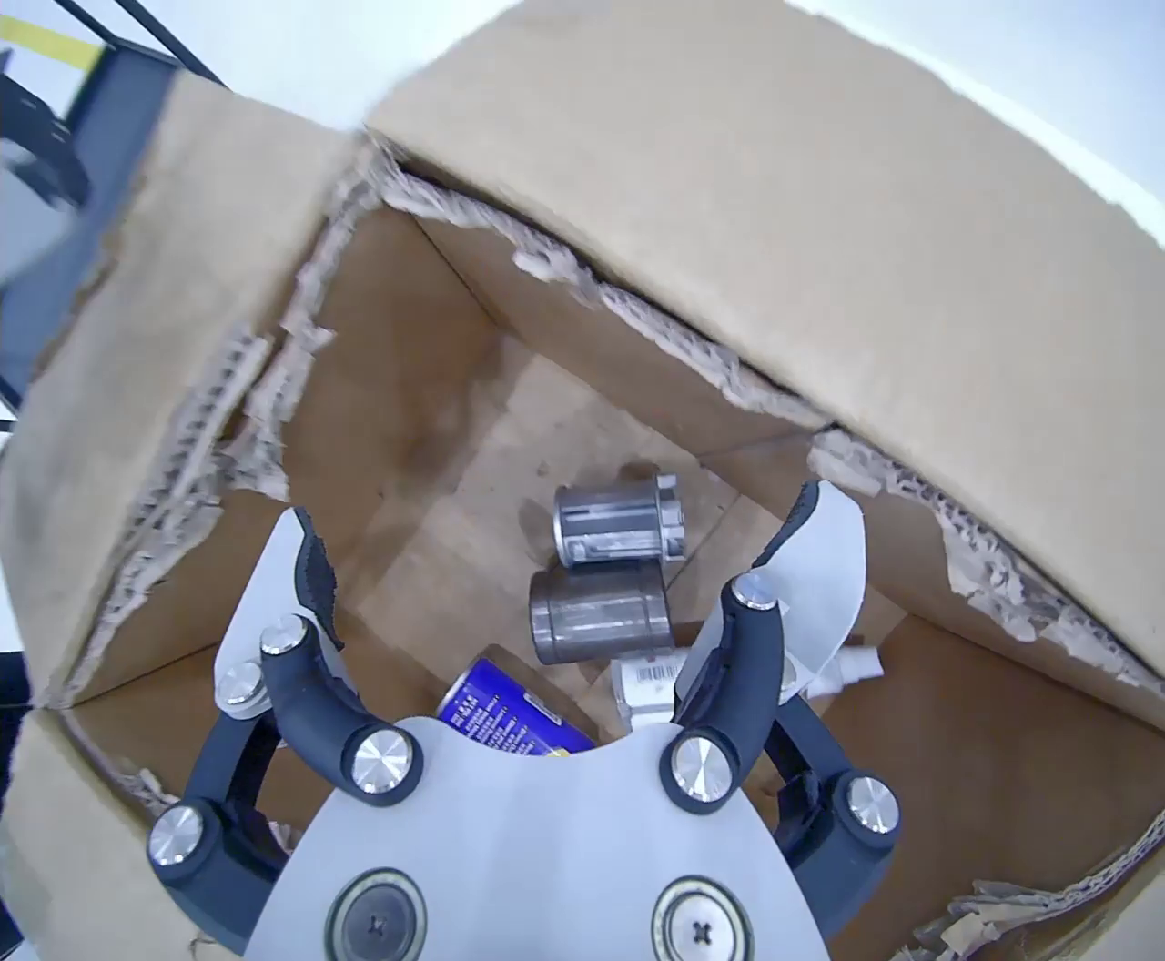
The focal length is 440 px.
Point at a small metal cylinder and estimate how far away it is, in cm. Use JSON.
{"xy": [588, 612], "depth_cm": 22.0}
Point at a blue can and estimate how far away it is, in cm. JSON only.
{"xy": [487, 705], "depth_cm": 22.9}
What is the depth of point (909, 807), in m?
0.16
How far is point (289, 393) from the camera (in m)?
0.15
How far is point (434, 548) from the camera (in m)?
0.28
